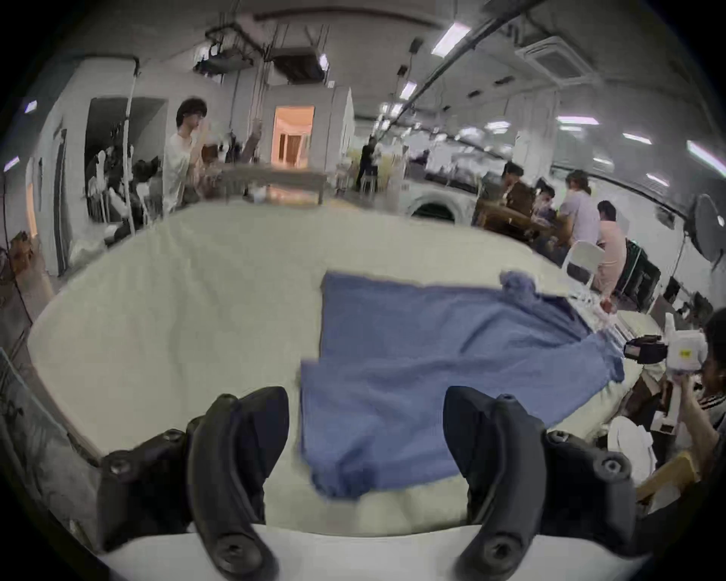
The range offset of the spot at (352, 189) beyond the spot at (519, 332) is 216 inches.
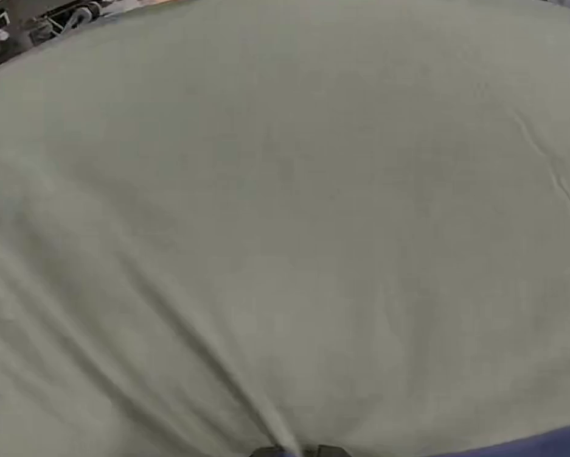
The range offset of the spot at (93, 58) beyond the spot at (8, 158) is 6 inches.
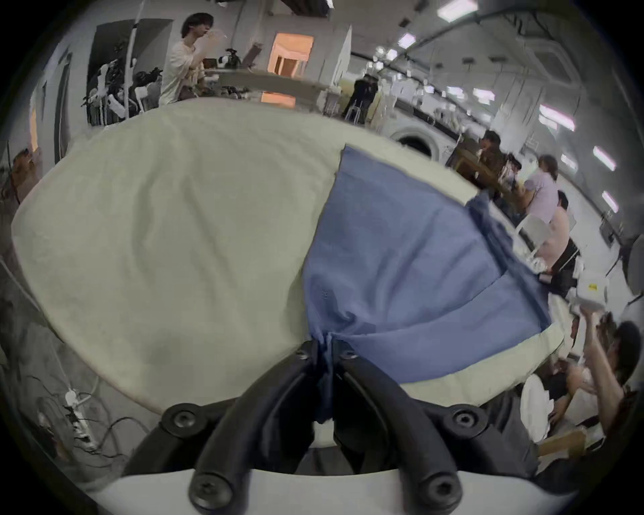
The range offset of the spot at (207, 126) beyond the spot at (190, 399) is 9 inches.
